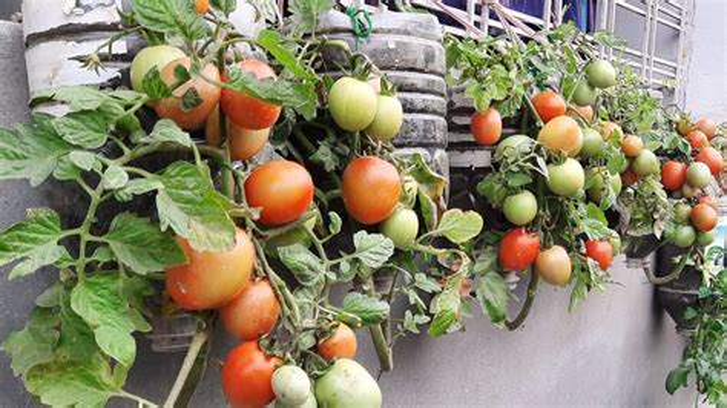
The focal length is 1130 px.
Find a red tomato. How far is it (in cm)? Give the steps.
Pixel: (210, 275)
Opposite edges: (171, 295), (253, 252)
Size in pixels = sqrt((253 - 171)**2 + (295 - 252)**2) = 93 px
Real size ~ 7.8 cm
Distance from the camera = focal length * real size / size in pixels = 1130 * 7.8 / 93 = 94.8 cm
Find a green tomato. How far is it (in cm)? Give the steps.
Pixel: (151, 62)
Opposite edges: (132, 77), (172, 46)
Size in pixels = sqrt((172 - 132)**2 + (77 - 46)**2) = 51 px
Real size ~ 4.3 cm
Distance from the camera = focal length * real size / size in pixels = 1130 * 4.3 / 51 = 95.3 cm
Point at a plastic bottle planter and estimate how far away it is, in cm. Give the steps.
Pixel: (407, 72)
Opposite edges: (371, 16), (448, 172)
Size in pixels = sqrt((448 - 371)**2 + (172 - 16)**2) = 174 px
Real size ~ 19.5 cm
Distance from the camera = focal length * real size / size in pixels = 1130 * 19.5 / 174 = 126.6 cm
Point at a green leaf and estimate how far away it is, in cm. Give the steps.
Pixel: (194, 209)
Opposite edges: (166, 169), (223, 250)
Size in pixels = sqrt((223 - 166)**2 + (250 - 169)**2) = 99 px
Real size ~ 7.9 cm
Distance from the camera = focal length * real size / size in pixels = 1130 * 7.9 / 99 = 90.2 cm
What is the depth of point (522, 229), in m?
1.611
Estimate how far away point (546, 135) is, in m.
1.554
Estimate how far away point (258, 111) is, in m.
0.964
